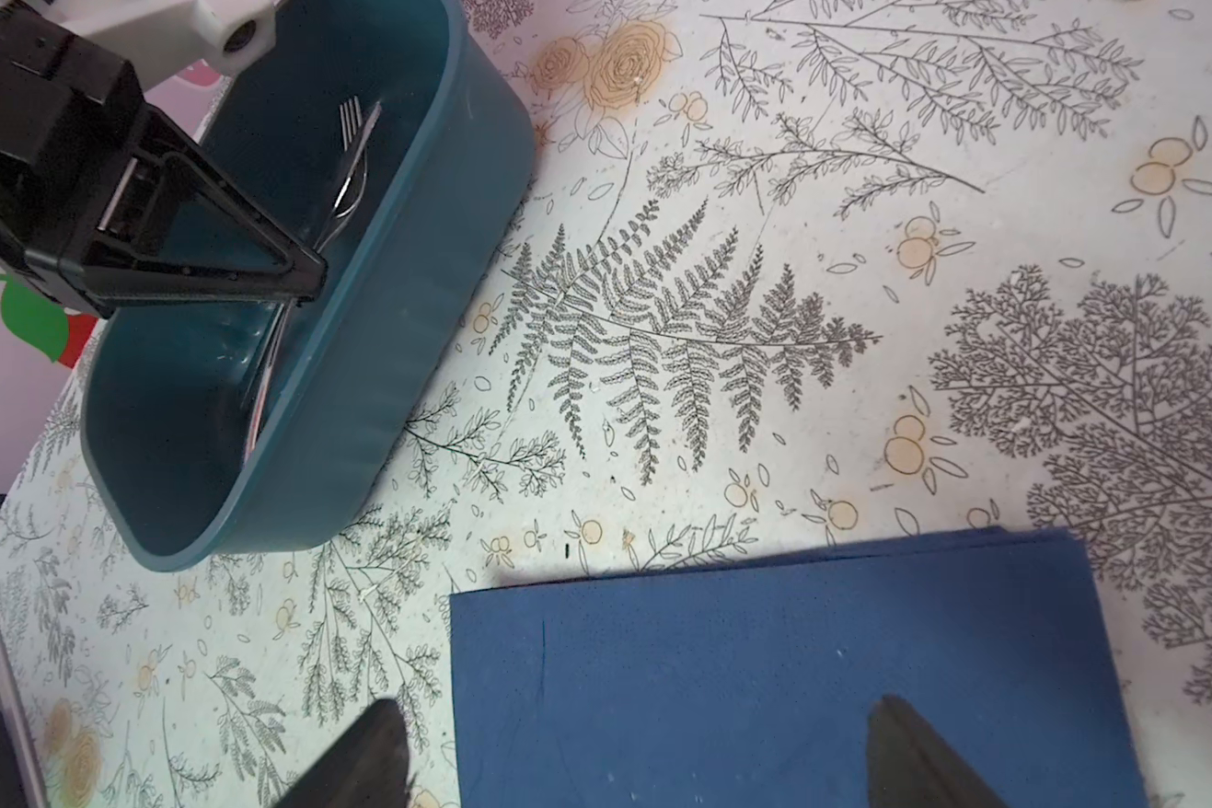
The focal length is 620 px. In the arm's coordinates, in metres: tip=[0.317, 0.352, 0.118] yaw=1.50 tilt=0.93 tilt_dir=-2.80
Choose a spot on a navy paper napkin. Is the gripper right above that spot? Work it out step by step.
Navy paper napkin: at (767, 707)
Spot straight below the gripper: (791, 687)
Error right in the image ≈ -0.008 m
Error up in the image ≈ -0.006 m
Image right, in the arm's axes = (cos(yaw), sin(yaw)) = (cos(1.50), sin(1.50)) = (0.071, 0.997)
Image up, in the arm's axes = (-sin(yaw), cos(yaw)) = (-0.997, 0.071)
Move = error right × image right + error up × image up = -0.008 × (0.071, 0.997) + (-0.006) × (-0.997, 0.071) = (0.005, -0.008) m
New position = tip + move = (0.317, 0.352) + (0.005, -0.008) = (0.322, 0.344) m
Distance to move = √(0.005² + (-0.008)²) = 0.009 m
Lined up (within 0.02 m)? 0.009 < 0.02, so yes
